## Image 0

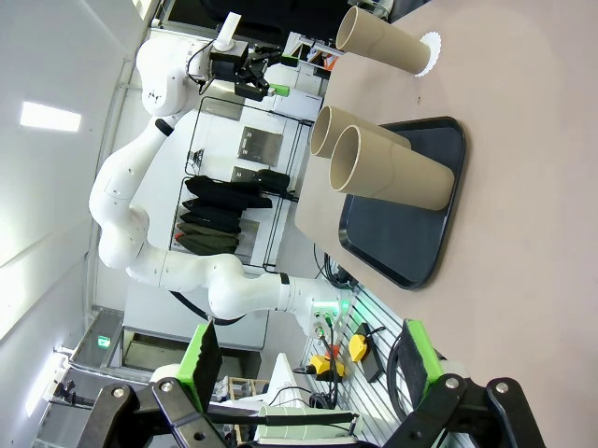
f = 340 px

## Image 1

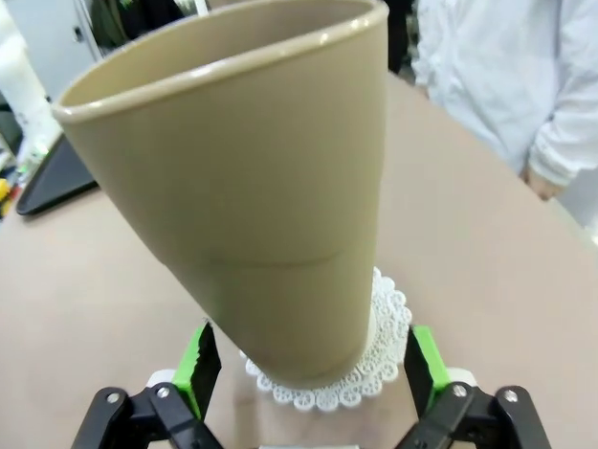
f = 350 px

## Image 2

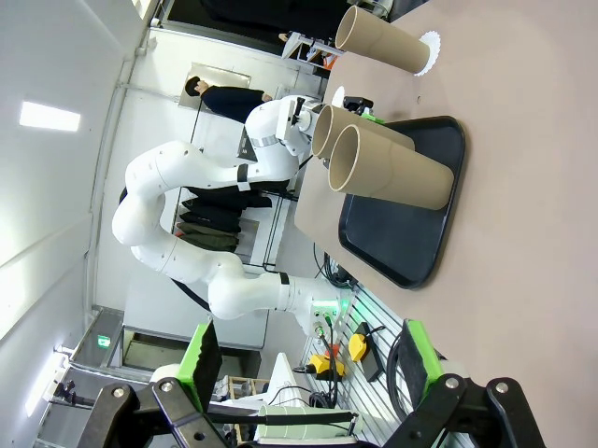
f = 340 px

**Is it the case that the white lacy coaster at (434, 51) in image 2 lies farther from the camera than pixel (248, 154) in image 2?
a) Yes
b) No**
b) No

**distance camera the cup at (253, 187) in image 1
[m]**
0.06 metres.

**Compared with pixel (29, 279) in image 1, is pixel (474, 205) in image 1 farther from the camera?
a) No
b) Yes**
a) No

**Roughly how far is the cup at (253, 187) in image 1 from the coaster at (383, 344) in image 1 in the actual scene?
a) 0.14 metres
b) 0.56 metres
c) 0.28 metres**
a) 0.14 metres

